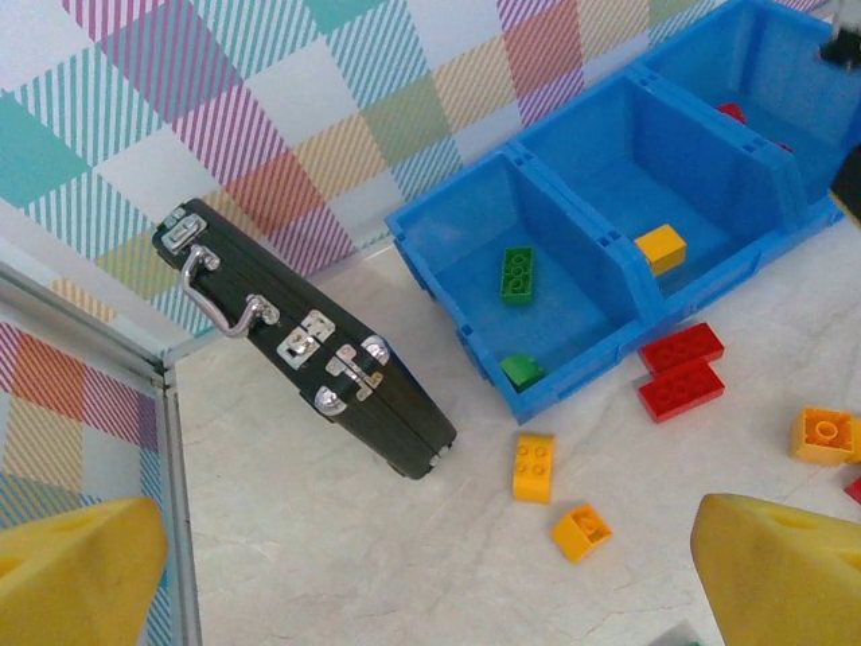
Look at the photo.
- the black latched case grasp width: 60 millimetres
- max dimension of the black latched case: 338 millimetres
- camera range to the green lego seen at (518, 256): 584 millimetres
- the black latched case or the blue three-compartment bin in front: the black latched case
